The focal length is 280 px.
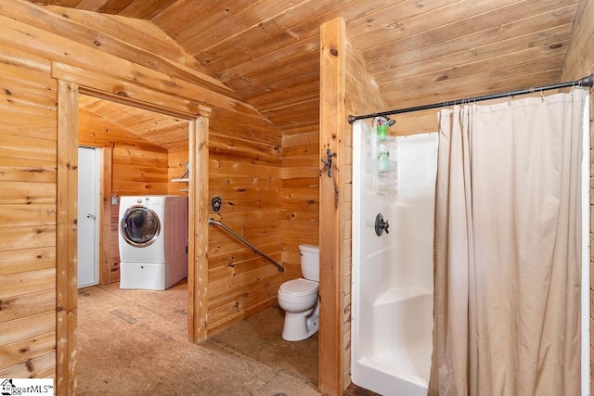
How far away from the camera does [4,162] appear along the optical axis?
1338 millimetres

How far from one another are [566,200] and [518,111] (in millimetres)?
433

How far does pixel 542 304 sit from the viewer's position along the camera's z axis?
1212mm

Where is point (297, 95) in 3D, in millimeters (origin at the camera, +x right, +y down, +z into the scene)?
(4, -880, 2420)

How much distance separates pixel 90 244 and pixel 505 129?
446 centimetres

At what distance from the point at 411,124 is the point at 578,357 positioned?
184cm

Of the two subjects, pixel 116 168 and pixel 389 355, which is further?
pixel 116 168

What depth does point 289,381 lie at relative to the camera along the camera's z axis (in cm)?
181

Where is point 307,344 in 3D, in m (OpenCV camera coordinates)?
(0.09, 1.19, 2.27)

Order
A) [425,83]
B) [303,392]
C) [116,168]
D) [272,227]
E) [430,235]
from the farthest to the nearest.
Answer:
[116,168]
[272,227]
[430,235]
[425,83]
[303,392]

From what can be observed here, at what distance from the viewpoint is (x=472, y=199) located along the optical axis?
4.42 ft

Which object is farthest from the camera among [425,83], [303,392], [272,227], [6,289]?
[272,227]

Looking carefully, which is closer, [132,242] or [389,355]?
[389,355]

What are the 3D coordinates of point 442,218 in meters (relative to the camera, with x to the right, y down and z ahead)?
(0.73, 0.10, 1.42)

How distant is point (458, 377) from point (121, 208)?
12.3 feet

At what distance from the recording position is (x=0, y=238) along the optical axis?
133 centimetres

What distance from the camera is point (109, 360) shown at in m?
2.03

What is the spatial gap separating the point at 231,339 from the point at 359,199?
5.20 feet

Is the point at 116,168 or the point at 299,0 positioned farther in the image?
the point at 116,168

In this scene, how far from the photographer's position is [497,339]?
1.29 m

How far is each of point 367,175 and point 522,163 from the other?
84 cm

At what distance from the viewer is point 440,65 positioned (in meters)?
1.85

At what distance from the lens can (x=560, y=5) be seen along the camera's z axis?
4.48ft
